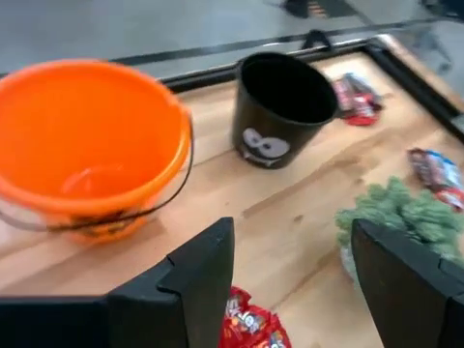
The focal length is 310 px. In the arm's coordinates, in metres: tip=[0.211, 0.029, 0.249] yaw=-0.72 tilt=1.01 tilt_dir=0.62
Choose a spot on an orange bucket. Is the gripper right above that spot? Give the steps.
Orange bucket: at (74, 135)
Going straight down, the gripper lands at: (186, 340)
Gap right in the image ≈ -0.156 m
Gap up in the image ≈ 0.185 m
Image right, in the arm's axes = (cos(yaw), sin(yaw)) = (cos(-0.72), sin(-0.72)) = (0.752, -0.659)
Image up, in the arm's axes = (-sin(yaw), cos(yaw)) = (0.659, 0.752)
Move = gap right × image right + gap up × image up = -0.156 × (0.752, -0.659) + 0.185 × (0.659, 0.752) = (0.005, 0.242) m
Goal = tip + move = (0.211, 0.029) + (0.005, 0.242) = (0.216, 0.271) m
Distance to move = √(0.005² + 0.242²) = 0.242 m
Lined up (within 0.02 m)? 0.242 ≥ 0.02, so no
